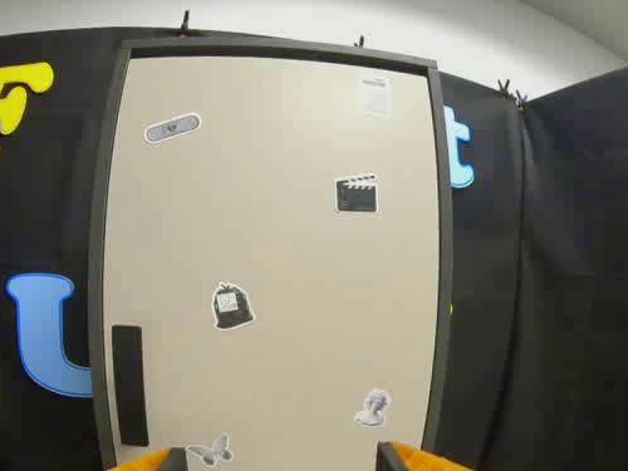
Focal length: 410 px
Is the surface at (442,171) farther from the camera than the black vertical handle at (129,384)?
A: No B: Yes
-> B
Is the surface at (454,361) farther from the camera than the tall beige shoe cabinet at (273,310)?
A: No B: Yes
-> B
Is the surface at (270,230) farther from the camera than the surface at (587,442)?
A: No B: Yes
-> A
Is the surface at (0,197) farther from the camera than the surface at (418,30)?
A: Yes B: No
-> B
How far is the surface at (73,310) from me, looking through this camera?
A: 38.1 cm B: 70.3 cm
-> B
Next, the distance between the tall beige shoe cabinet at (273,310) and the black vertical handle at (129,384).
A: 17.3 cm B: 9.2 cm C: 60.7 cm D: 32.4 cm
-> A
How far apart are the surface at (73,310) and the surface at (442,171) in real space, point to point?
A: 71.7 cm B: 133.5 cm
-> A
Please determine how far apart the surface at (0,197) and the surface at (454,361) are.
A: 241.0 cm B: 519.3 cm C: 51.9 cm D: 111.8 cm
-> D
